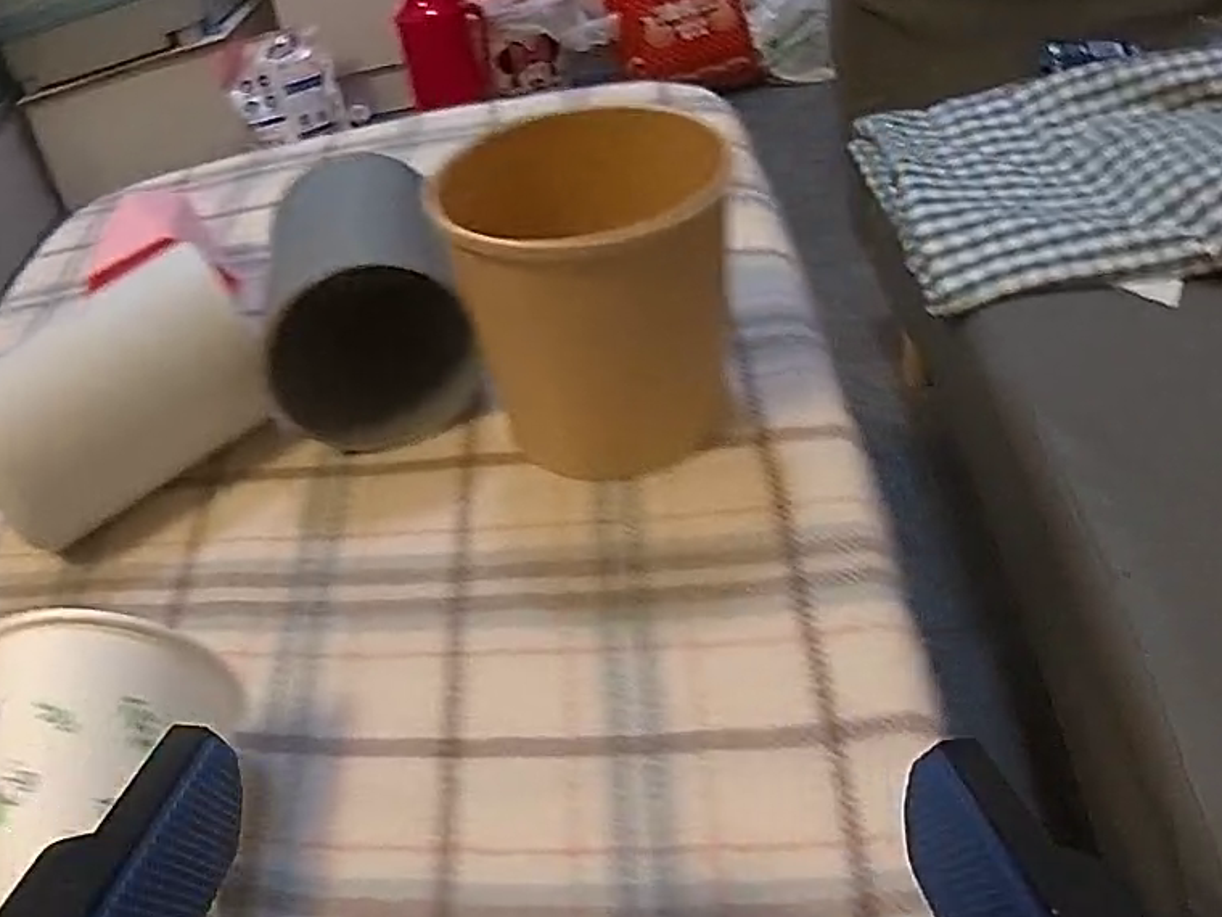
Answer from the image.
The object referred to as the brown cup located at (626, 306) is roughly 11.6cm long.
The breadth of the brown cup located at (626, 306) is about 7.3cm.
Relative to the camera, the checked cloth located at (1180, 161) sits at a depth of 66.7cm.
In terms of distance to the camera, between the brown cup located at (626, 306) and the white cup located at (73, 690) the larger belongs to the brown cup.
